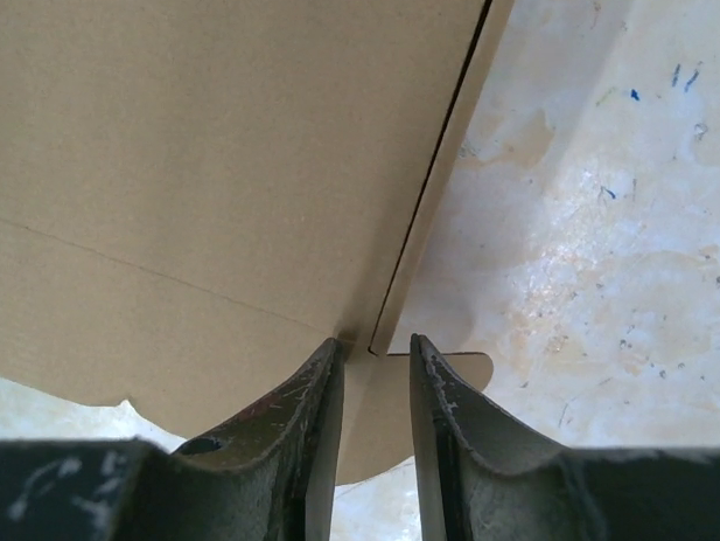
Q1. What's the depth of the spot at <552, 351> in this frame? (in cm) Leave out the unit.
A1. 20.1

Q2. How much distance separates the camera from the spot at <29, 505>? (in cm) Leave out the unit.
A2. 3.2

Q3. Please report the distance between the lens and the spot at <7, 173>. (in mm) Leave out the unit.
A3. 154

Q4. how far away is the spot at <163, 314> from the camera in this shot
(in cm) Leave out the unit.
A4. 16.0

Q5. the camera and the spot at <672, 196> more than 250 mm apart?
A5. No

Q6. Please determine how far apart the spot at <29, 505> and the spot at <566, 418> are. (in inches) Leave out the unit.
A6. 8.4

